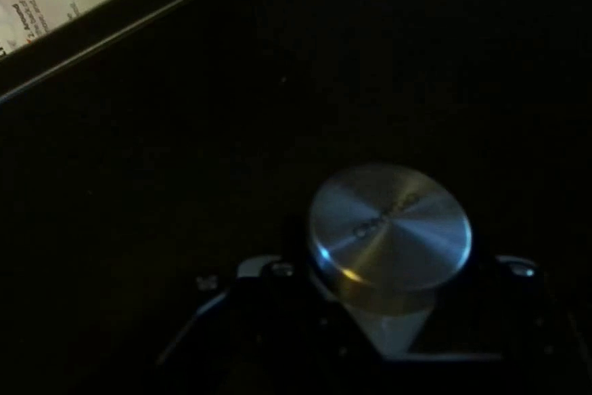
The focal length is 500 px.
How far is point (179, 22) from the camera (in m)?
0.23
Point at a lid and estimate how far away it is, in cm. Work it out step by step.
Pixel: (389, 230)
Endpoints: (312, 202), (439, 288)
Size in the image = √((439 − 312)² + (288 − 202)²) = 153 px
Real size ≈ 4.0 cm
Depth = focal length × real size ÷ size in the image = 500 × 4.0 ÷ 153 = 13.1 cm
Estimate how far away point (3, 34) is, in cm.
27.2
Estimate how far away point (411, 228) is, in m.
0.13
